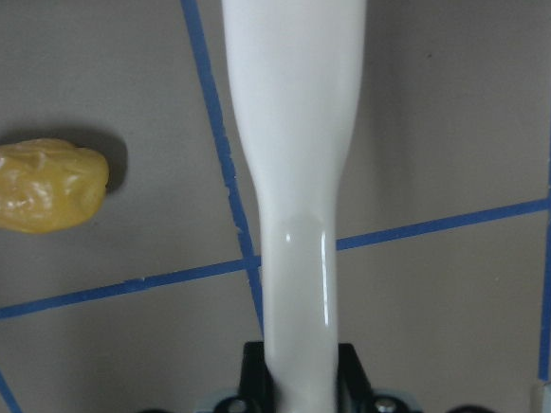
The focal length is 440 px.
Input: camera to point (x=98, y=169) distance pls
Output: 28.5 centimeters
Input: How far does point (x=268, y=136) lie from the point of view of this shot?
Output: 12.3 centimeters
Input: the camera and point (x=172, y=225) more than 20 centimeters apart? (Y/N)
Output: Y
